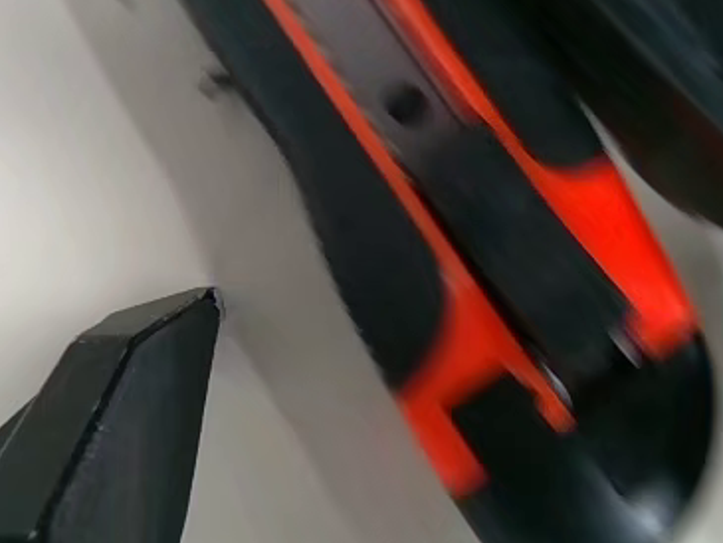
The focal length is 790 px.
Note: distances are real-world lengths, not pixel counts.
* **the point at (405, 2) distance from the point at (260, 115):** 0.8 inches
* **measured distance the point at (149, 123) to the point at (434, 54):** 1.7 inches
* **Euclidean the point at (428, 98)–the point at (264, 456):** 1.9 inches
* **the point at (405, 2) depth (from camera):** 3.4 inches
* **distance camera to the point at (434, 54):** 3.3 inches
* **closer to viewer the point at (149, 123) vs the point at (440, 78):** The point at (440, 78)
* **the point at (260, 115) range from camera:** 3.7 inches
